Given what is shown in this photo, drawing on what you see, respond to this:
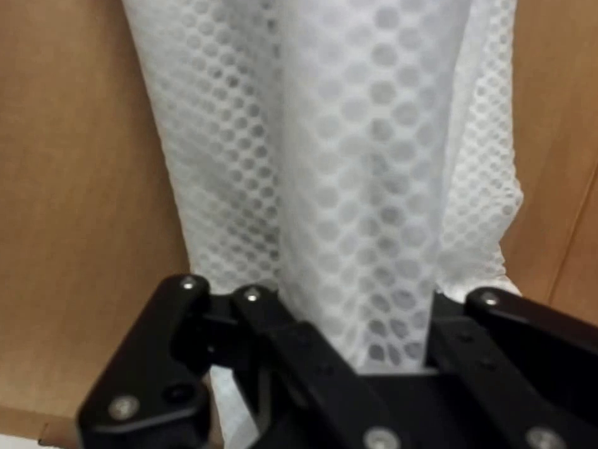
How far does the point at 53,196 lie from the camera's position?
0.180 metres

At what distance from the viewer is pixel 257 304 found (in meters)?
0.117

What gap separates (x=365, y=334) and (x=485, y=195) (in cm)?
11.1

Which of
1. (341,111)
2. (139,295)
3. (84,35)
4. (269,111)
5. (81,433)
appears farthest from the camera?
(139,295)

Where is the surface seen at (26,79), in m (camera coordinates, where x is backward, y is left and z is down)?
(-0.172, 0.105, -0.056)

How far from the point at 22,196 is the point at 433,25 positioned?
0.161m

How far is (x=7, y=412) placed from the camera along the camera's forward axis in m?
0.185

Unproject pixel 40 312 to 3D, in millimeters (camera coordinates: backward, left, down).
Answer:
(-185, 106, 36)

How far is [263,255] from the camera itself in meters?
0.169

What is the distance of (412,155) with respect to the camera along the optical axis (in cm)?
10.3

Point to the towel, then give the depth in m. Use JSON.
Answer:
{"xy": [362, 173], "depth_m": 0.103}

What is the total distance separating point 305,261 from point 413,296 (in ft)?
0.087

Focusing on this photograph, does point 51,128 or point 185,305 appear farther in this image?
point 51,128

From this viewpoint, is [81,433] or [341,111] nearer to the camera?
[81,433]

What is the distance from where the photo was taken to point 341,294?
110 mm

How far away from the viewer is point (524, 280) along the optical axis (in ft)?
0.837

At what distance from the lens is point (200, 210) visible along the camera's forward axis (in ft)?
0.554

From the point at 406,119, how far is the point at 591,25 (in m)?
0.195
